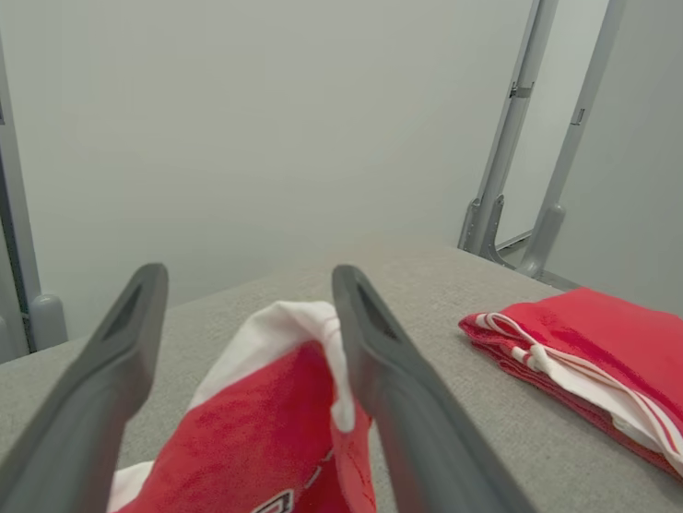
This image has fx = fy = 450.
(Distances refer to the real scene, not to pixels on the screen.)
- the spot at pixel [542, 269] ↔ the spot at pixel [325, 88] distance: 761 mm
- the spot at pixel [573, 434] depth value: 305 mm
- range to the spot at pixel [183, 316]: 371 mm
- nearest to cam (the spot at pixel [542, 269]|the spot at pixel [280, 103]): The spot at pixel [280, 103]
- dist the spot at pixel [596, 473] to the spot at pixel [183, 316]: 298 mm
